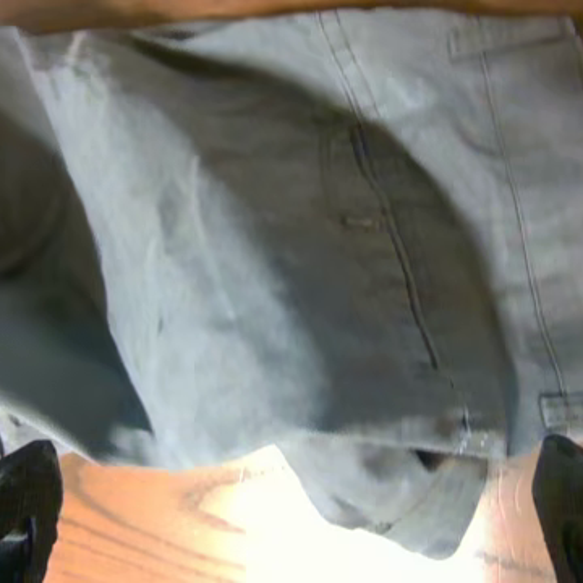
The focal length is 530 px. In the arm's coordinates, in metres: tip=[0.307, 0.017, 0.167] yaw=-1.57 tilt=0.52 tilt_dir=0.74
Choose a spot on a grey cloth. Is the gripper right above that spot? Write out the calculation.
Grey cloth: pixel (221, 240)
Where the gripper would land: (375, 394)
Gap right in the image ≈ -0.055 m
Gap up in the image ≈ 0.047 m
Image right, in the arm's axes = (cos(yaw), sin(yaw)) = (cos(-1.57), sin(-1.57)) = (0.001, -1.000)
Image up, in the arm's axes = (-sin(yaw), cos(yaw)) = (1.000, 0.001)
Move = gap right * image right + gap up * image up = -0.055 * (0.001, -1.000) + 0.047 * (1.000, 0.001) = (0.047, 0.055) m
Target = tip + move = (0.307, 0.017) + (0.047, 0.055) = (0.354, 0.072) m
Length of the move = sqrt(0.047^2 + 0.055^2) = 0.072 m
Lined up (within 0.02 m)? 0.072 >= 0.02, so no
